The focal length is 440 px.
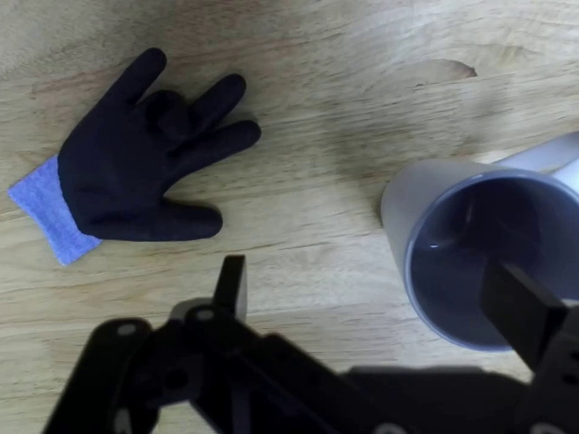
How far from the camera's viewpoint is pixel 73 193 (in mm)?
317

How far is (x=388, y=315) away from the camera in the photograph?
33.9cm

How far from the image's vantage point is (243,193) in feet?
1.063

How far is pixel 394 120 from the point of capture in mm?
306

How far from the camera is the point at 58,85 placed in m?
0.315

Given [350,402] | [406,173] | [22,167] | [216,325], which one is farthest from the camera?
[22,167]

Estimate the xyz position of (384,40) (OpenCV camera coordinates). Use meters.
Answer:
(0.063, -0.117, 0.295)

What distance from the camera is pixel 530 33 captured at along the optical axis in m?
0.288

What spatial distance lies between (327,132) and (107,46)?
0.164m

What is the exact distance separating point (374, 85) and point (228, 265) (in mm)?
203

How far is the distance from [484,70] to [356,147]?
0.097m

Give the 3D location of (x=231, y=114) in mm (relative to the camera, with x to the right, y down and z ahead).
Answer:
(-41, -72, 312)

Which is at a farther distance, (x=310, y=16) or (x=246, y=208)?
(x=246, y=208)

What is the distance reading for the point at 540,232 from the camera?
230mm

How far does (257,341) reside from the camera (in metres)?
0.098

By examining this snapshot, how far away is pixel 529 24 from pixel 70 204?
1.099 feet

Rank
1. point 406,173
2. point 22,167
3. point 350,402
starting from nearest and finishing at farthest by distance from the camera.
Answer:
point 350,402 → point 406,173 → point 22,167

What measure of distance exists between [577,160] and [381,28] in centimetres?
15.0

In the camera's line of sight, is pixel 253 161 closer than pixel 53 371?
Yes

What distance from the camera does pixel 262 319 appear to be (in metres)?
0.346

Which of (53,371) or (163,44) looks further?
(53,371)

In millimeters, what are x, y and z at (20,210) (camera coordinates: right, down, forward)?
(-207, -5, 338)

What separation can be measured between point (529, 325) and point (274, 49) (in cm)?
23.7
